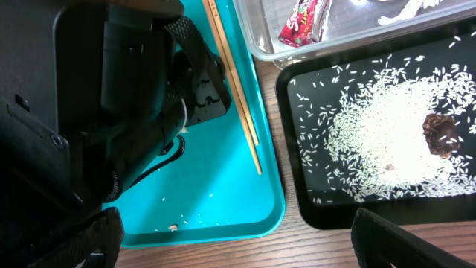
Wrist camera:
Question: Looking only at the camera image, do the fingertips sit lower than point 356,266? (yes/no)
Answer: No.

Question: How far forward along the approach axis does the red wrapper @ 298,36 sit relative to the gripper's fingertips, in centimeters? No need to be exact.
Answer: Looking down the gripper's axis, the fingertips are behind the red wrapper @ 298,36 by 21 cm.

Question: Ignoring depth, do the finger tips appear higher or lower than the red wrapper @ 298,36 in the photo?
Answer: In the photo, the finger tips appear lower than the red wrapper @ 298,36.

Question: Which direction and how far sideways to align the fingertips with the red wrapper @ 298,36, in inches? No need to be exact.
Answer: Measured left/right from the fingertips, the red wrapper @ 298,36 sits 3 in right.

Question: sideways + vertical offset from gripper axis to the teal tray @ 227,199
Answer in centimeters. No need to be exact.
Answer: The alignment correction needed for the teal tray @ 227,199 in the gripper's own frame is 1 cm left and 15 cm down.

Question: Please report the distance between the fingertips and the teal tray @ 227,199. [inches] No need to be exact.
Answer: From the end effector fingertips to the teal tray @ 227,199 it is 10 in.

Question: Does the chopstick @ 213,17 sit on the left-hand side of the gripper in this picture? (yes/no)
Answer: Yes

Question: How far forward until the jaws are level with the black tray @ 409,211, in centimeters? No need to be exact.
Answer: The along-axis distance from the fingertips to the black tray @ 409,211 works out to 14 cm.

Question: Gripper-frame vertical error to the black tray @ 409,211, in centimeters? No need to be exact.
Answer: The TCP, moving up or down in the gripper's frame to center on the black tray @ 409,211, needs to go 12 cm down.

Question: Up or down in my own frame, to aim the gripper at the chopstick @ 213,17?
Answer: To aim directly at the chopstick @ 213,17, the end effector must shift, in its own frame, up.

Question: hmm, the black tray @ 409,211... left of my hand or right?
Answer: To reach the black tray @ 409,211, the hand has to go right.

